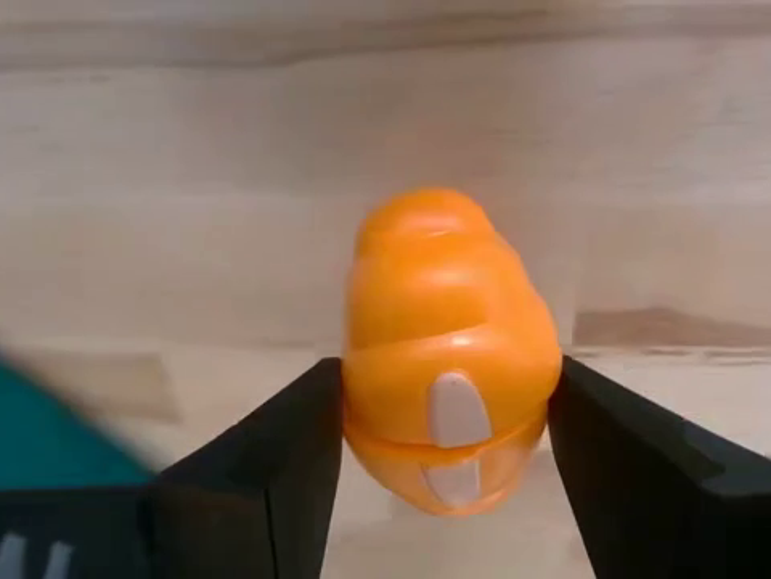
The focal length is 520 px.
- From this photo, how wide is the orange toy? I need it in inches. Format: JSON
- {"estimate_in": 1.5}
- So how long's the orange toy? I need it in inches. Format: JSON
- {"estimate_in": 2.4}
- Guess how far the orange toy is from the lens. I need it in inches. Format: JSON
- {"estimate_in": 3.4}
